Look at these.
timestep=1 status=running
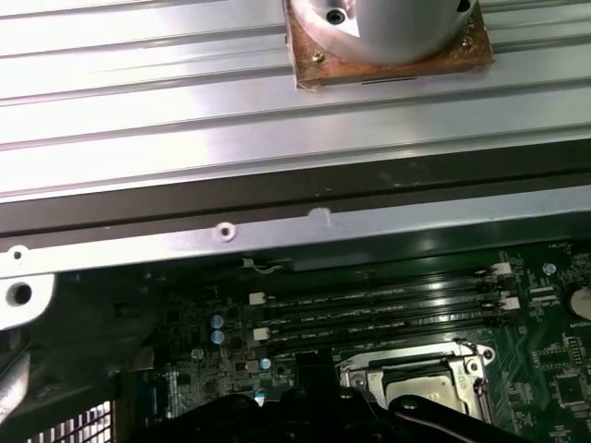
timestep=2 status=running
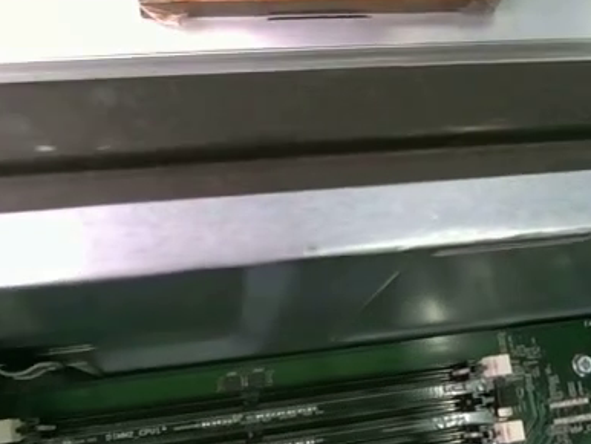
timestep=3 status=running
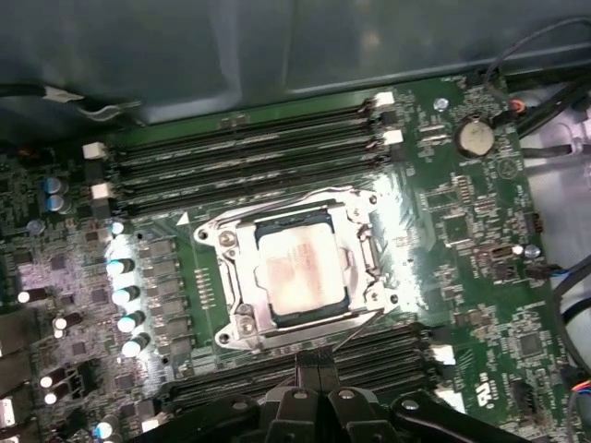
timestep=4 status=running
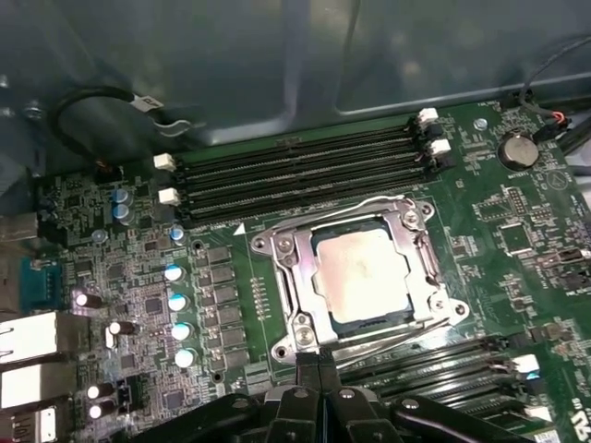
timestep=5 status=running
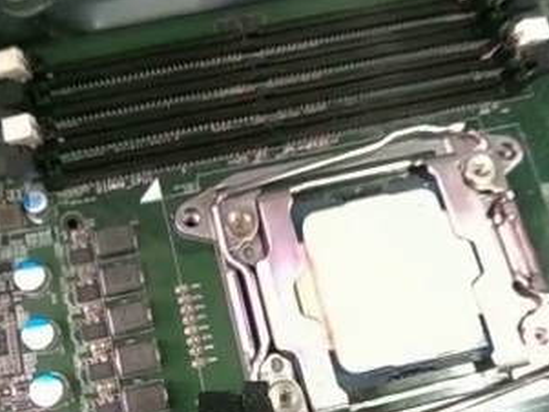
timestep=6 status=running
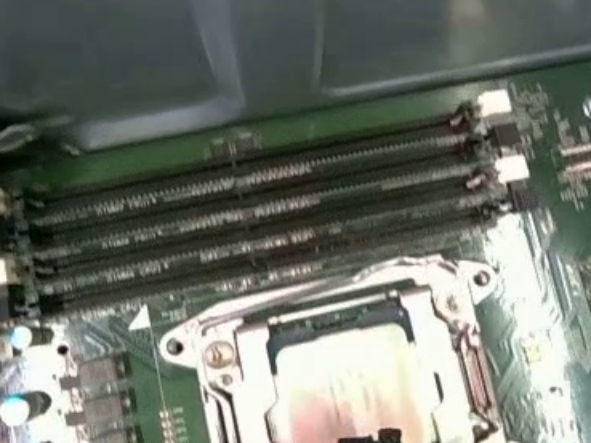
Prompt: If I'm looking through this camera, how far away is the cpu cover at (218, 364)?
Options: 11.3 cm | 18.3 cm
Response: 18.3 cm

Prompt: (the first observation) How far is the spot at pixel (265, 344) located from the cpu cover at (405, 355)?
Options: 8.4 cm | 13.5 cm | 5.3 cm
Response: 8.4 cm

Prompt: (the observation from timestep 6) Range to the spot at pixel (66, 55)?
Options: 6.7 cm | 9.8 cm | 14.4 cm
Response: 14.4 cm

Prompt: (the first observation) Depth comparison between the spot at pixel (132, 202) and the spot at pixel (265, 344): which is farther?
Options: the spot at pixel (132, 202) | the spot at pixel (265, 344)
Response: the spot at pixel (265, 344)

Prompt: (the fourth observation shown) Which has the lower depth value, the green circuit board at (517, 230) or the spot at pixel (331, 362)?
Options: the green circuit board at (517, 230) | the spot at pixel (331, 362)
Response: the spot at pixel (331, 362)

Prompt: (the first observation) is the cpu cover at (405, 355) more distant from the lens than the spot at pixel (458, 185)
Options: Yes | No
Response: Yes

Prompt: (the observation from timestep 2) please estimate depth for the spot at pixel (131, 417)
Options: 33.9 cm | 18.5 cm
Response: 18.5 cm

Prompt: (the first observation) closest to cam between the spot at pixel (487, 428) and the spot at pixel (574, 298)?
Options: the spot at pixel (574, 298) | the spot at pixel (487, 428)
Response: the spot at pixel (487, 428)

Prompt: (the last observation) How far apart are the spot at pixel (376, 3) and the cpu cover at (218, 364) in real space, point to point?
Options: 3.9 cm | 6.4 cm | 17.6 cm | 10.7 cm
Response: 10.7 cm

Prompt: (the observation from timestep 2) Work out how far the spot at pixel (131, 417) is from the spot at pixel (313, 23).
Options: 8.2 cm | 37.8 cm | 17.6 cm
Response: 17.6 cm

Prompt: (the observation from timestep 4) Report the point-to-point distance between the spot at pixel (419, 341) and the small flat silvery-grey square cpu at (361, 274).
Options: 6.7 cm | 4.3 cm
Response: 4.3 cm

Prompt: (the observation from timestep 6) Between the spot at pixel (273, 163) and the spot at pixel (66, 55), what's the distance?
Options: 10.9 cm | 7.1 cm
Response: 7.1 cm

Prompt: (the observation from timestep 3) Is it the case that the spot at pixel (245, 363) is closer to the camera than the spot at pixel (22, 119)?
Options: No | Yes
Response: No

